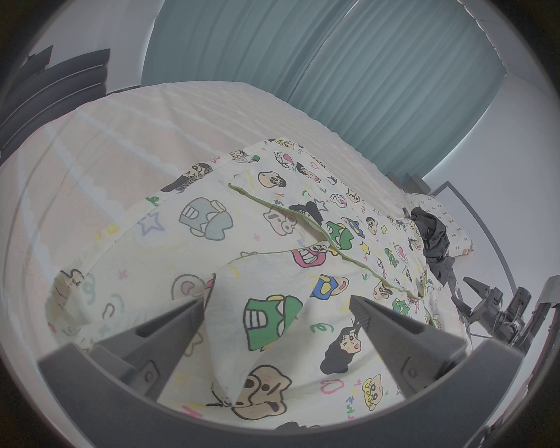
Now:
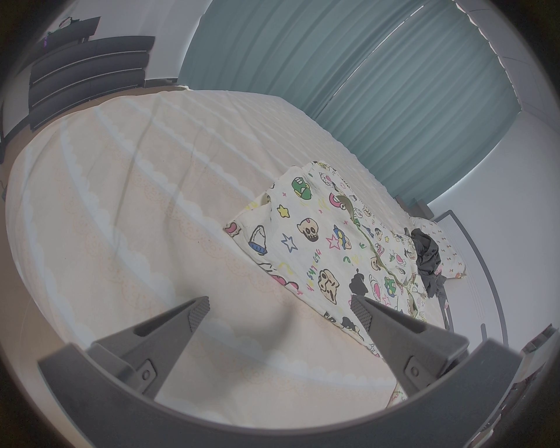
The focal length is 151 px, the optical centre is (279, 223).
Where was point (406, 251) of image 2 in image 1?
[410, 240]
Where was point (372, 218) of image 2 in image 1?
[361, 205]
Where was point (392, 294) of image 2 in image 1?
hidden
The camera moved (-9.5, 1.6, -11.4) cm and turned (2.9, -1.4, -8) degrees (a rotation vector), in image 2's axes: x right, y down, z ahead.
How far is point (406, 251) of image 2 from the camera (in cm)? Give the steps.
Match in image 1: (410, 240)
Lens distortion: too large to triangulate
Depth by eye ≈ 44.6 cm
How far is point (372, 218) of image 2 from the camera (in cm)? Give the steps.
Match in image 1: (361, 205)
Lens distortion: too large to triangulate
Depth by eye ≈ 44.3 cm
